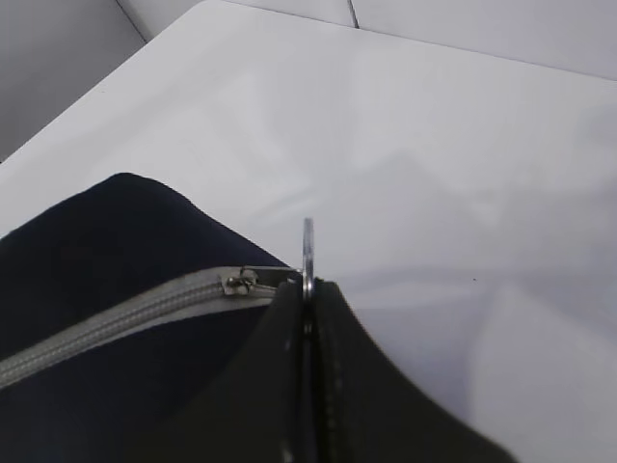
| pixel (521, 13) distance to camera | 380 millimeters. |
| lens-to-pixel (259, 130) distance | 486 millimeters. |
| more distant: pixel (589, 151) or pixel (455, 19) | Pixel (455, 19). |
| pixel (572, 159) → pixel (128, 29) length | 1015 millimeters. |
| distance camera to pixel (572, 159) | 337 millimeters. |
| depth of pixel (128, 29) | 1070 millimeters. |
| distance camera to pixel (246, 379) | 76 millimeters. |
